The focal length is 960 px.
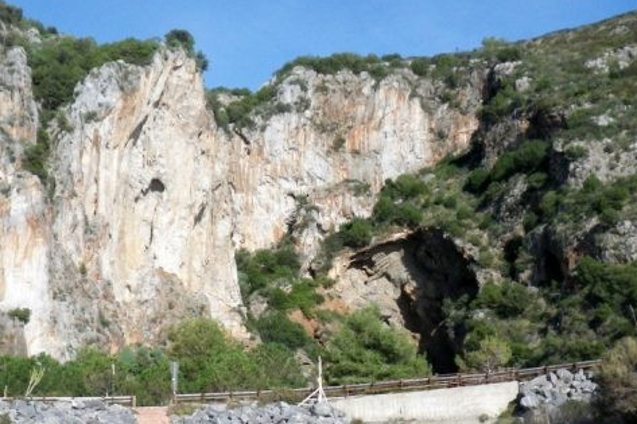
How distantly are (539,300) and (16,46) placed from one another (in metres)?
34.7

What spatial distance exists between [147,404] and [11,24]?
114 ft

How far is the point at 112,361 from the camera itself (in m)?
44.9

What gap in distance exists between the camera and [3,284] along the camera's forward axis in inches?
1923

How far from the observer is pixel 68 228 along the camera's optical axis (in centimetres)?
5291

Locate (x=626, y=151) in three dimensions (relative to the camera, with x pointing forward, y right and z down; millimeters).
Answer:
(62692, 20181, -3959)

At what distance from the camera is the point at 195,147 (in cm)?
6325

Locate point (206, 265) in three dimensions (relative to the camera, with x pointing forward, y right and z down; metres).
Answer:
(63.00, -7.37, 3.56)

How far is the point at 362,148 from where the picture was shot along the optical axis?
257ft

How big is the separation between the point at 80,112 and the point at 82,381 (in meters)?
20.9

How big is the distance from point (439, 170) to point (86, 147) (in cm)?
3213

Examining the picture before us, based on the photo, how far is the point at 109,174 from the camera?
56.4m

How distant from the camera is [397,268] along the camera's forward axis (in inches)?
2844

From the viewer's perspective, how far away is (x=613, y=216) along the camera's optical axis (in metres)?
56.5

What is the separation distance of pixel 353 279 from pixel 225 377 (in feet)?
106

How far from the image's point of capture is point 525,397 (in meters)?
36.2

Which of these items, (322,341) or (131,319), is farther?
(322,341)

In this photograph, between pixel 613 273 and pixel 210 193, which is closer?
pixel 613 273

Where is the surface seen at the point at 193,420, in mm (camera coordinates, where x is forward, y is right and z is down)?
(32156, -4229, 7051)

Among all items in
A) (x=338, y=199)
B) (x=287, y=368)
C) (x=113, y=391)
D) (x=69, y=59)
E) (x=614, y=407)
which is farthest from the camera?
(x=338, y=199)

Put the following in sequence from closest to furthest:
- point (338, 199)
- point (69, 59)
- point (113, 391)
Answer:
1. point (113, 391)
2. point (69, 59)
3. point (338, 199)

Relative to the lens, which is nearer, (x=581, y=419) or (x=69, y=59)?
(x=581, y=419)

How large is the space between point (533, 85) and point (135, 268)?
117ft
